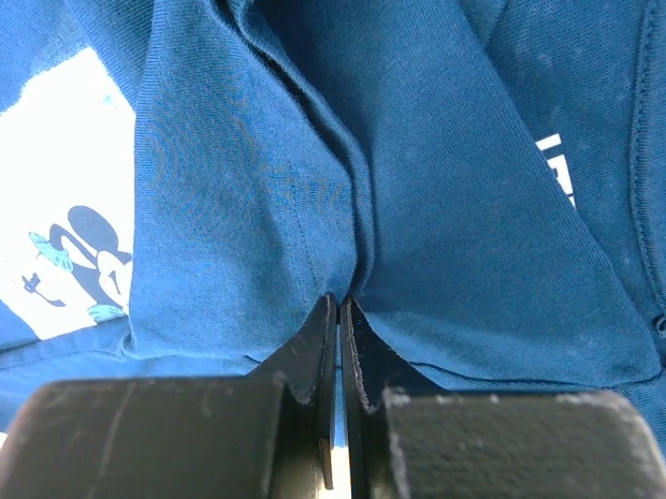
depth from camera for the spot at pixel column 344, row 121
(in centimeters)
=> 11.3
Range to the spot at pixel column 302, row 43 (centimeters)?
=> 10.4
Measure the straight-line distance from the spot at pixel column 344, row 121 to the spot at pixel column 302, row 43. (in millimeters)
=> 22
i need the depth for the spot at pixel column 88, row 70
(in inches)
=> 5.3
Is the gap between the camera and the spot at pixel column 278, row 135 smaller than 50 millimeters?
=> No
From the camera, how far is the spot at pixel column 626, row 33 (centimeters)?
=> 8.3
